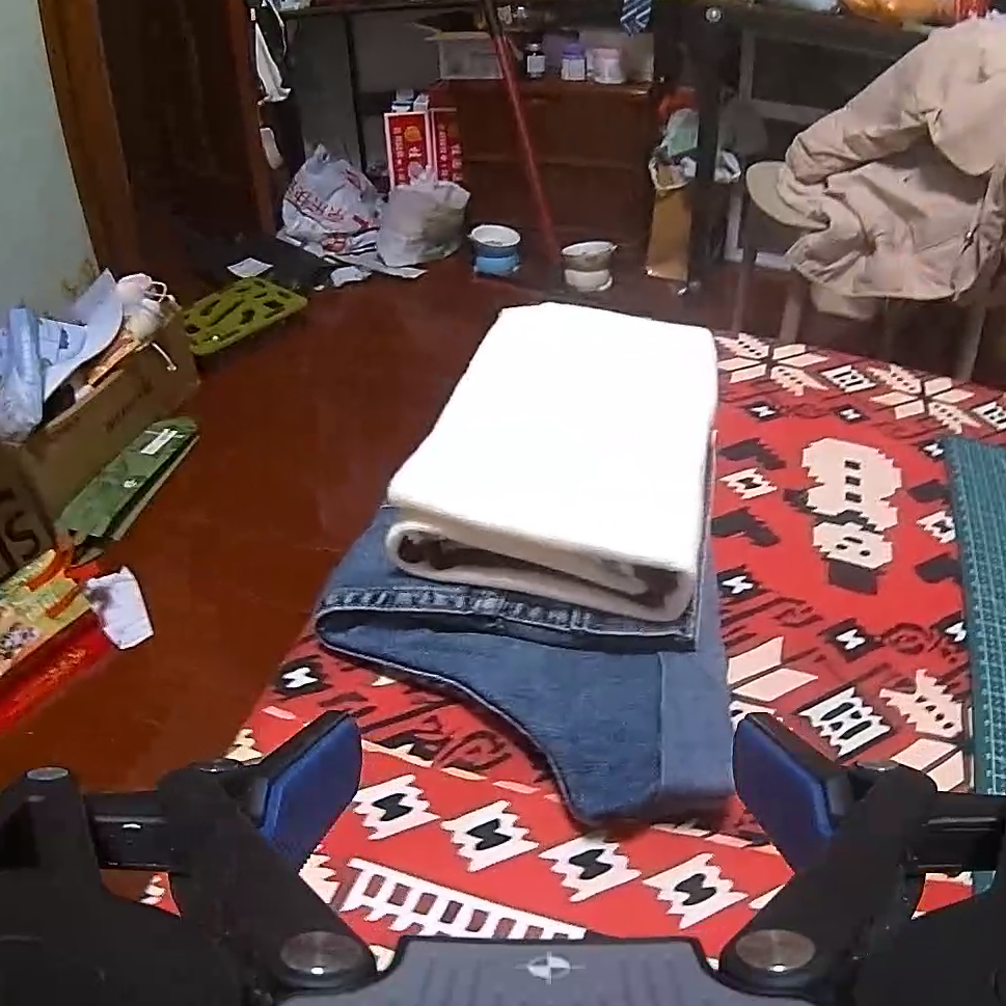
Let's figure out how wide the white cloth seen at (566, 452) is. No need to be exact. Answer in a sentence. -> From the image, the width of the white cloth seen at (566, 452) is estimated at 0.14 m.
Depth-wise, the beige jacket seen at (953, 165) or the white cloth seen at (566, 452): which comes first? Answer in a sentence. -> Between the beige jacket seen at (953, 165) and the white cloth seen at (566, 452), the lens is nearest to the white cloth.
